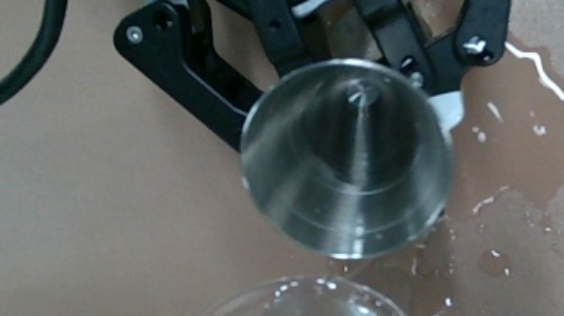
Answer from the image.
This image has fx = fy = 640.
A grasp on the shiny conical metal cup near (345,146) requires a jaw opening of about 4.7 centimetres.
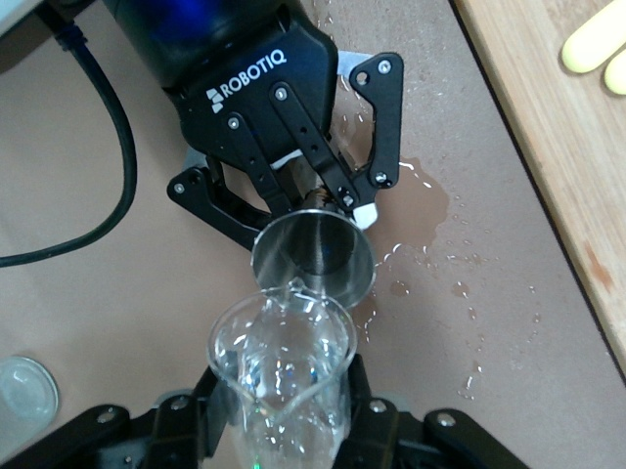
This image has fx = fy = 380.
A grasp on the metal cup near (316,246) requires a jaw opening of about 5.2 centimetres.
